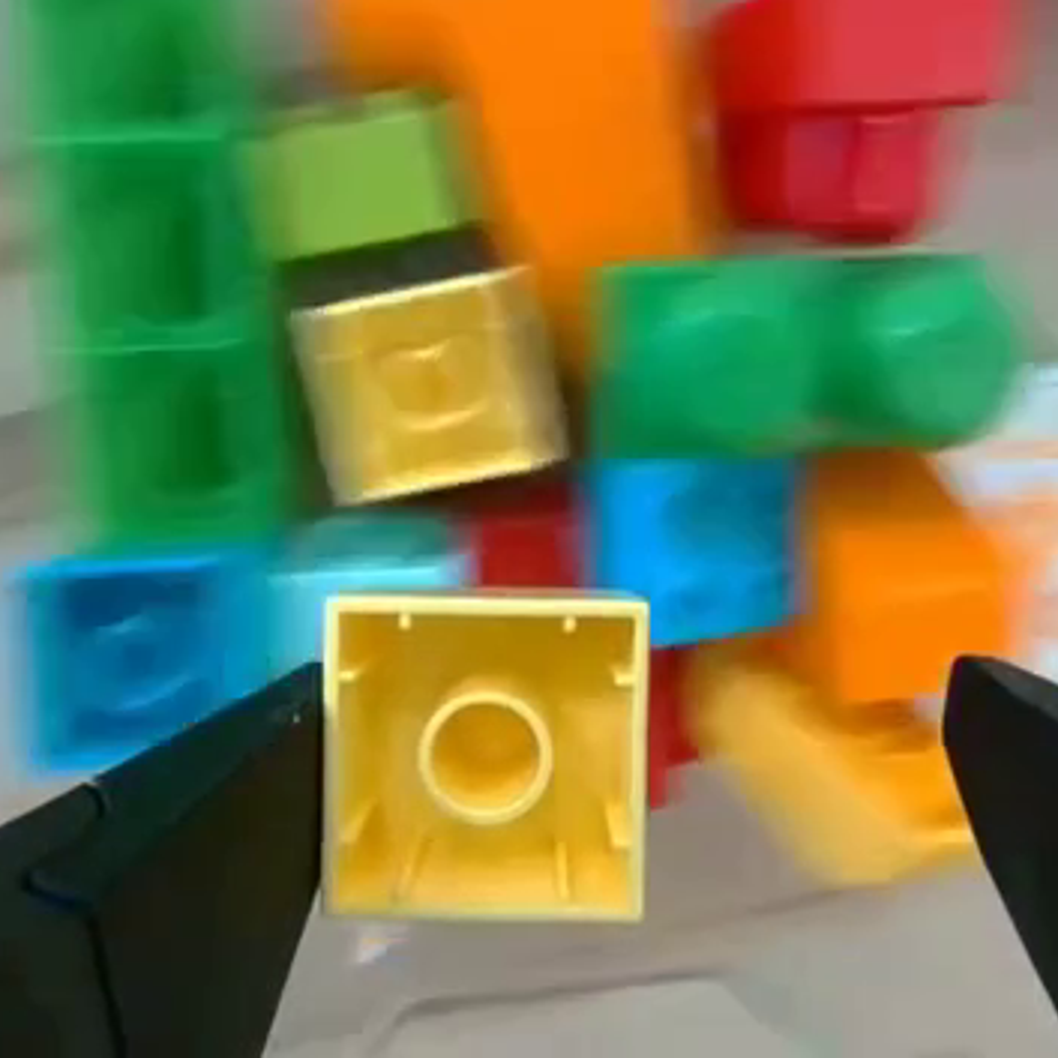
the small yellow block at (484, 684)_width (mm): 33
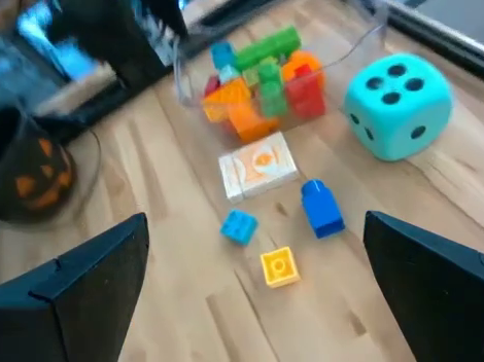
the blue block at (319, 204)_width (mm): 32
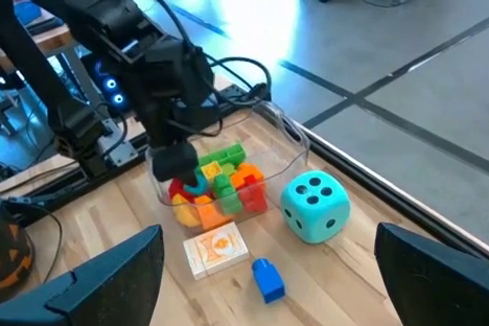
the light-blue block at (313, 199)_width (mm): 105
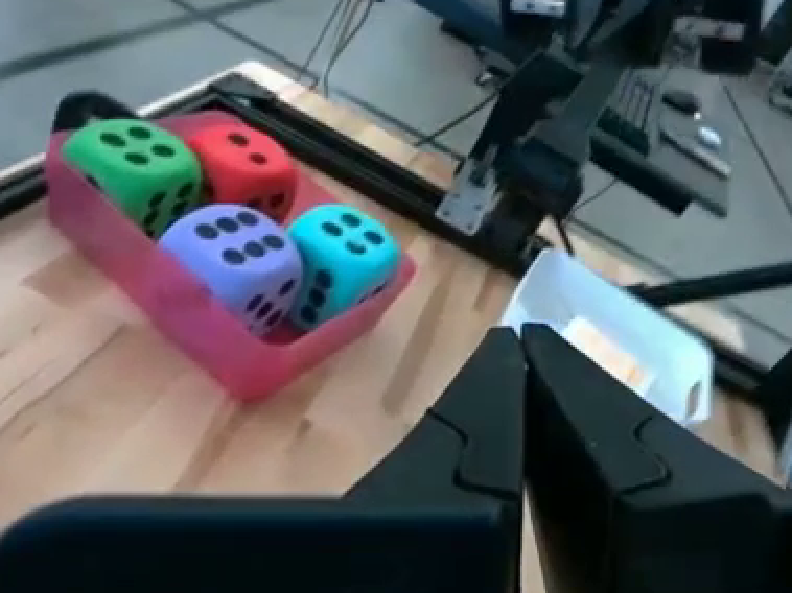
the teal die at (341, 239)_width (mm): 72
